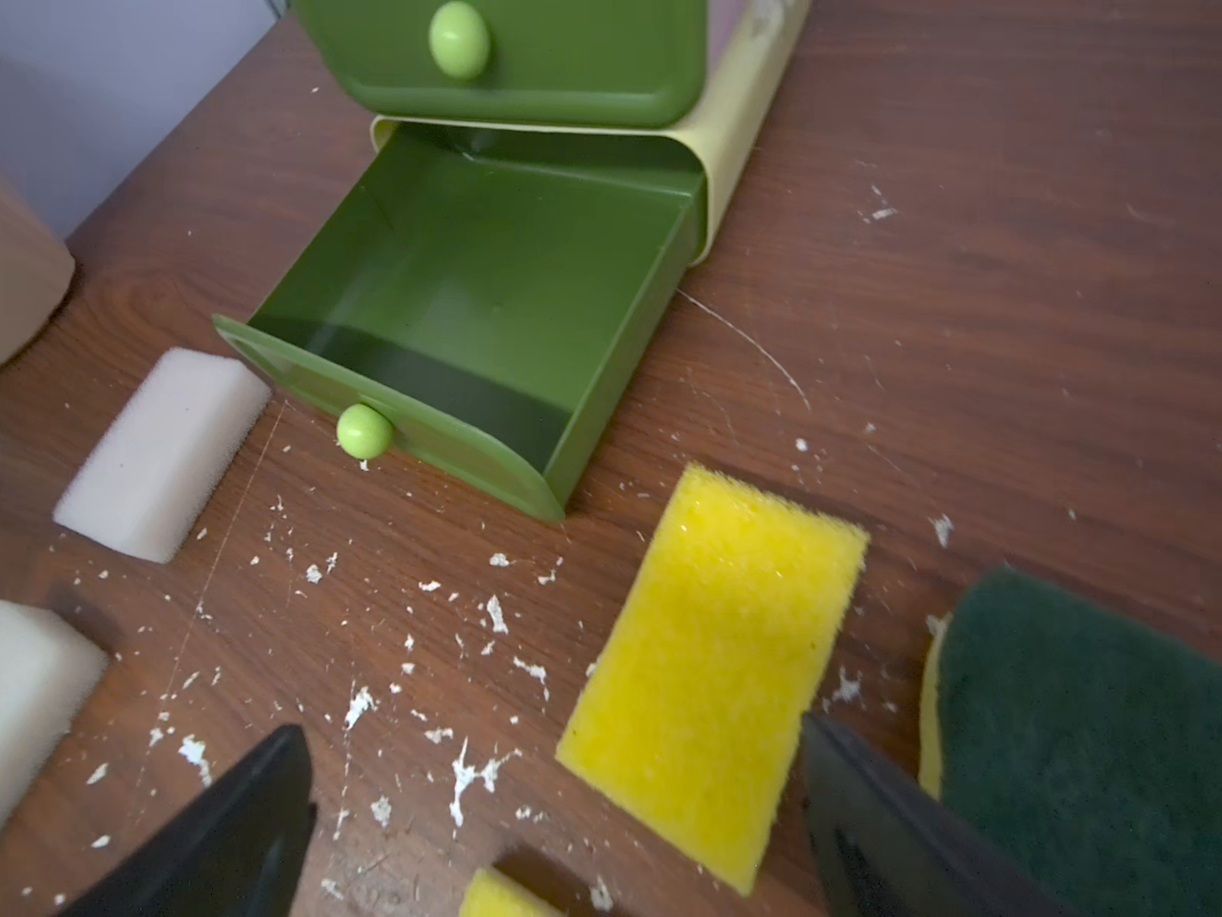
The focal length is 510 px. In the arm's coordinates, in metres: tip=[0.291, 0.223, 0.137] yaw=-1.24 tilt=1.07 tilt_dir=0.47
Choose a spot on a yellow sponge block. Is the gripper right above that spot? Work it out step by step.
Yellow sponge block: pixel (680, 737)
Going straight down, the gripper lands at: (610, 788)
Error right in the image ≈ 0.025 m
Error up in the image ≈ 0.015 m
Image right, in the arm's axes = (cos(yaw), sin(yaw)) = (cos(-1.24), sin(-1.24)) = (0.325, -0.946)
Image up, in the arm's axes = (-sin(yaw), cos(yaw)) = (0.946, 0.325)
Move = error right × image right + error up × image up = 0.025 × (0.325, -0.946) + 0.015 × (0.946, 0.325) = (0.022, -0.019) m
Goal = tip + move = (0.291, 0.223) + (0.022, -0.019) = (0.313, 0.204) m
Length of the move = √(0.022² + (-0.019)²) = 0.029 m
Lined up (within 0.02 m)? 0.029 ≥ 0.02, so no
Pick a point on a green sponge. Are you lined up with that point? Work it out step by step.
Green sponge: pixel (1088, 730)
Going straight down, the gripper lands at: (610, 788)
Error right in the image ≈ 0.141 m
Error up in the image ≈ 0.013 m
Image right, in the arm's axes = (cos(yaw), sin(yaw)) = (cos(-1.24), sin(-1.24)) = (0.325, -0.946)
Image up, in the arm's axes = (-sin(yaw), cos(yaw)) = (0.946, 0.325)
Move = error right × image right + error up × image up = 0.141 × (0.325, -0.946) + 0.013 × (0.946, 0.325) = (0.058, -0.129) m
Goal = tip + move = (0.291, 0.223) + (0.058, -0.129) = (0.349, 0.094) m
Length of the move = √(0.058² + (-0.129)²) = 0.141 m
Lined up (within 0.02 m)? 0.141 ≥ 0.02, so no
